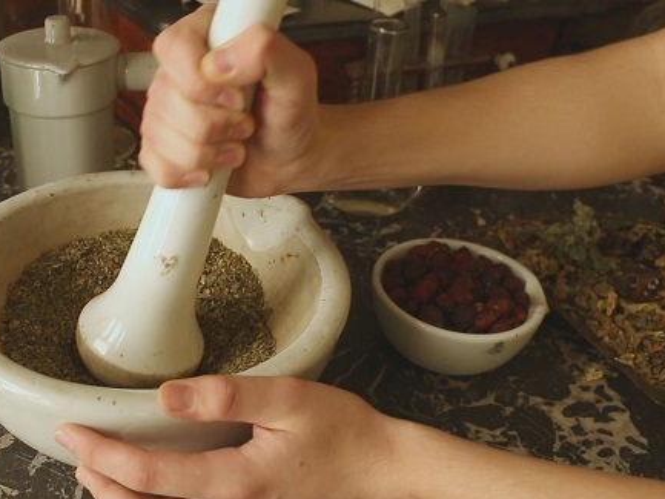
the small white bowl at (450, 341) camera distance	83.1 cm.
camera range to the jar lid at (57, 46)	93.1 cm.
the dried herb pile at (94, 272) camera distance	86.4 cm.
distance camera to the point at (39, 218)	85.2 cm.
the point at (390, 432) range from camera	74.5 cm.
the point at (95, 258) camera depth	86.9 cm.
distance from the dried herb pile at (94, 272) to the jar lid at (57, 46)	17.5 cm.
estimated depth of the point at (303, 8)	106.6 cm.
